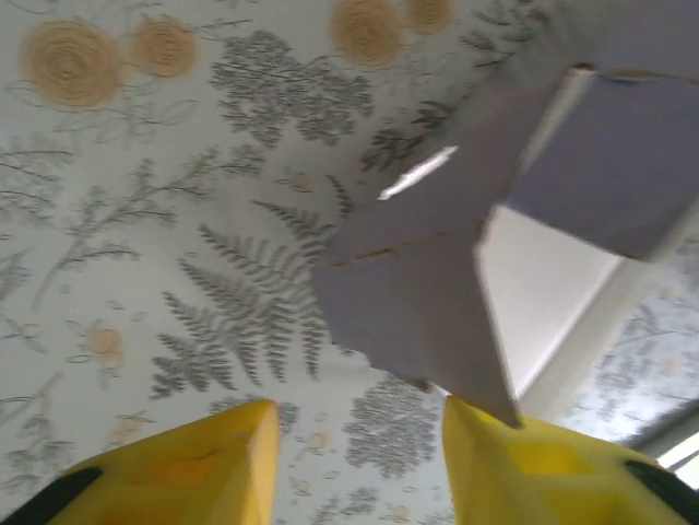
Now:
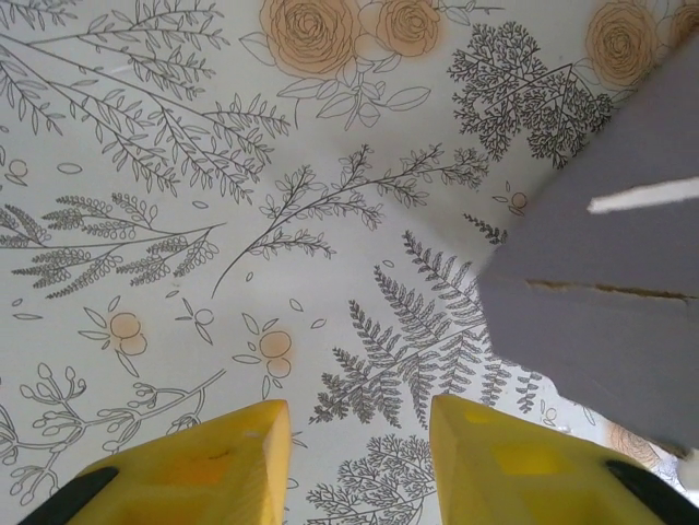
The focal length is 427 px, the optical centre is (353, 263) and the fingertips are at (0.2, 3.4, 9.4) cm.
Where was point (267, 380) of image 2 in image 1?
[102, 372]
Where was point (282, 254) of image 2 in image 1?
[91, 264]
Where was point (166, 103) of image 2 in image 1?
out of view
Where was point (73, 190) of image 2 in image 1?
out of view
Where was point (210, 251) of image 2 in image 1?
[23, 274]
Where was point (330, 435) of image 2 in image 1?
[172, 408]
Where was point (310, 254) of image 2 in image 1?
[118, 260]
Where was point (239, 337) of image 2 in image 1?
[68, 342]
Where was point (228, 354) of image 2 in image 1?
[61, 358]
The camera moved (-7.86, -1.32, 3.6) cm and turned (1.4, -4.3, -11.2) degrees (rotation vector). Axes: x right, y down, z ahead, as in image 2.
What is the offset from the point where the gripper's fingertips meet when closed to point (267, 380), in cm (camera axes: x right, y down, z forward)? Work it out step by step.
Same point in image 1: (102, 372)
Lens distortion: small
Corrected for the turn = (102, 372) rotated by (-1.4, 4.3, 11.2) degrees = (126, 332)
Parallax in x = 126 − 267 = -141 px
Pixels from centre = 126 − 353 = -227 px
Depth = (focal length × move right − pixels from centre × move ahead) / parallax = (427 × (-7.86) − (-227) × 3.6) / (-141) = (-3356.22 − (-817.2)) / (-141) = -2539.02 / (-141) = 18.0 cm
Right of the camera = (x − centre x) × depth / focal length = (267 − 353) × 18.0 / 427 = -3.6 cm
Down from the camera = (y − centre y) × depth / focal length = (380 − 263) × 18.0 / 427 = 4.9 cm
From the fingertips = (right, down, depth) − fingertips = (-3.6, 4.9, 18.0) − (0.2, 3.4, 9.4) = (-3.8, 1.5, 8.6) cm
If I closed now, would that point be between the fingertips? no
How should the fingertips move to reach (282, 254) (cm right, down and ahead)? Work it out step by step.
Same point in image 1: (91, 264)
Lens distortion: small
Corrected for the turn = (91, 264) rotated by (-1.4, 4.3, 11.2) degrees = (137, 228)
Parallax in x = 137 − 282 = -145 px
Pixels from centre = 137 − 353 = -216 px
Depth = (focal length × move right − pixels from centre × move ahead) / parallax = (427 × (-7.86) − (-216) × 3.6) / (-145) = (-3356.22 − (-777.6)) / (-145) = -2578.62 / (-145) = 17.8 cm
Right of the camera = (x − centre x) × depth / focal length = (282 − 353) × 17.8 / 427 = -3.0 cm
Down from the camera = (y − centre y) × depth / focal length = (254 − 263) × 17.8 / 427 = -0.4 cm
From the fingertips = (right, down, depth) − fingertips = (-3.0, -0.4, 17.8) − (0.2, 3.4, 9.4) = (-3.2, -3.8, 8.4) cm
If I closed now, would that point be between the fingertips? no
